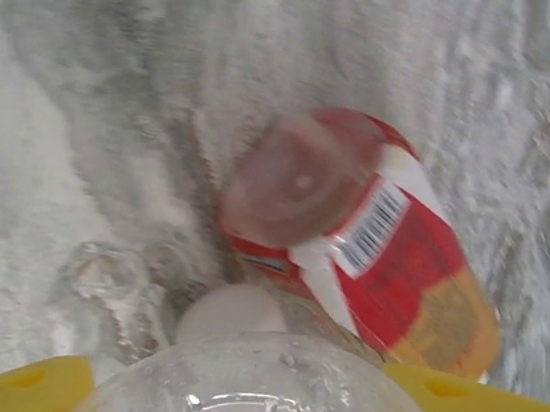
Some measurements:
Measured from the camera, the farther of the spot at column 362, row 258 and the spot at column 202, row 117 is the spot at column 202, row 117.
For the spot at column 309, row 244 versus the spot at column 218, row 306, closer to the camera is the spot at column 309, row 244.
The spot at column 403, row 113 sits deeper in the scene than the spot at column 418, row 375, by 18.8 cm.
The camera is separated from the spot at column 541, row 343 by 44.4 cm.
